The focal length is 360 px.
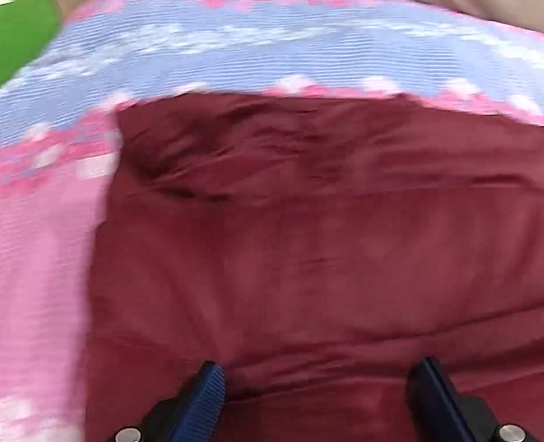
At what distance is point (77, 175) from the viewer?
9.98 inches

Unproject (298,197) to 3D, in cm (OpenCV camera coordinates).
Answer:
(1.2, -1.1, 16.3)

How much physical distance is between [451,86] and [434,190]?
0.818ft

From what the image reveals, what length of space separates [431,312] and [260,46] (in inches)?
14.52

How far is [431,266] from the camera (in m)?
0.13

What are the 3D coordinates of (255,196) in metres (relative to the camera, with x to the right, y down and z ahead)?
(-0.008, -0.012, 0.168)

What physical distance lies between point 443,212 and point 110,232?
15.6 cm

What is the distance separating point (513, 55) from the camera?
0.38 m

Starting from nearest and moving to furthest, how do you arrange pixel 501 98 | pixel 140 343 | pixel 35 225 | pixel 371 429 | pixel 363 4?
pixel 371 429 → pixel 140 343 → pixel 35 225 → pixel 501 98 → pixel 363 4

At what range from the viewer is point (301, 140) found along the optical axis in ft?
0.59

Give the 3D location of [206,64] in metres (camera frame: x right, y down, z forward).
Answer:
(-0.076, -0.176, 0.366)

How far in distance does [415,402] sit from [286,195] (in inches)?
4.14

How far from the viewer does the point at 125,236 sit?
6.25 inches

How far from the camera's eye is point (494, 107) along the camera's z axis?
31.2cm

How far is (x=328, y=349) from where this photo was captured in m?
0.12

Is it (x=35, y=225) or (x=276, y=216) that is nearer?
(x=276, y=216)

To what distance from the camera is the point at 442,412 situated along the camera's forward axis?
3.09 inches

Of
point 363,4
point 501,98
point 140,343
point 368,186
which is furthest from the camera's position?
point 363,4

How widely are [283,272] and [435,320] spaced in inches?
2.40

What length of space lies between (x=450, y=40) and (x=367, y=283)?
1.383 feet

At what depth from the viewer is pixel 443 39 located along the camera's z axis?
0.39m

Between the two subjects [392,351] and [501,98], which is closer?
[392,351]
